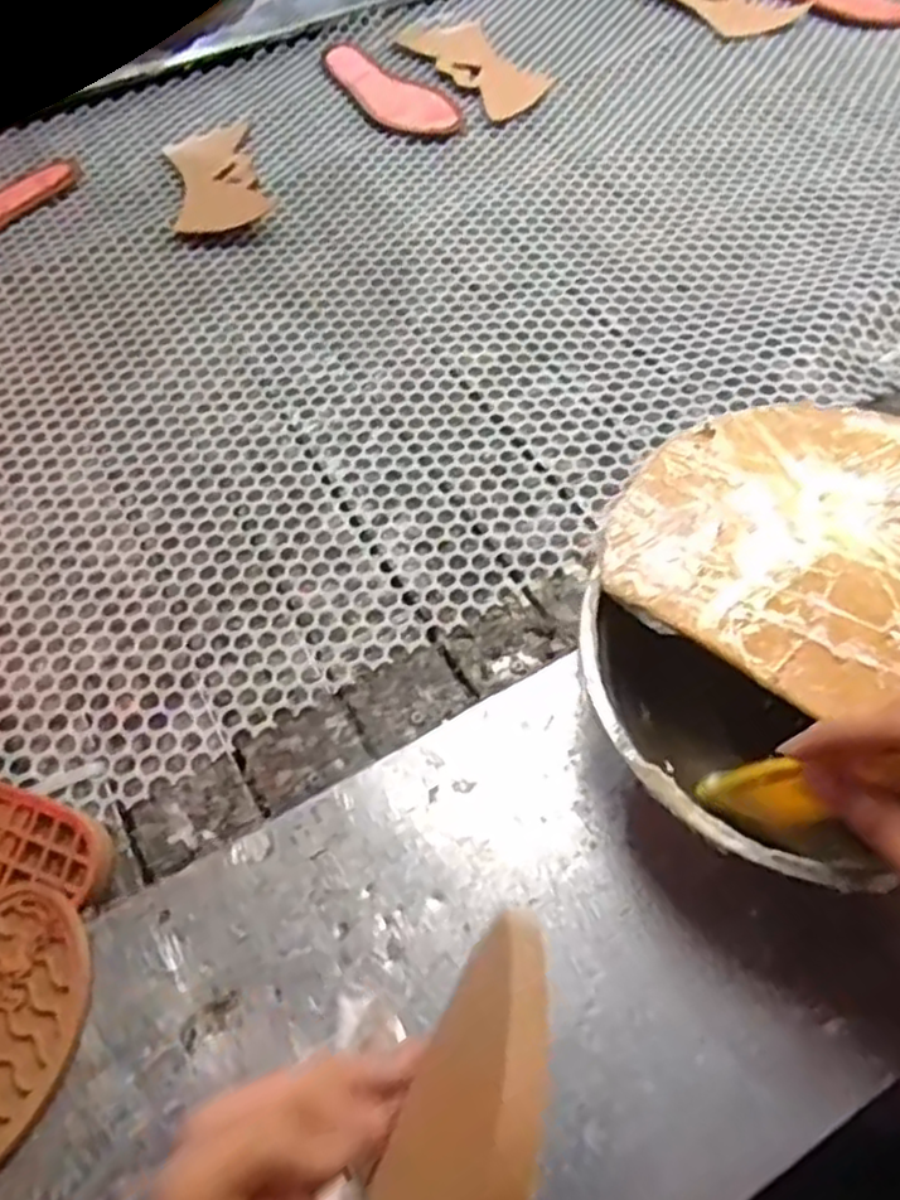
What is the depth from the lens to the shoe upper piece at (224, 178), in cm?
80.2
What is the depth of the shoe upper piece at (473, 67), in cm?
90.8
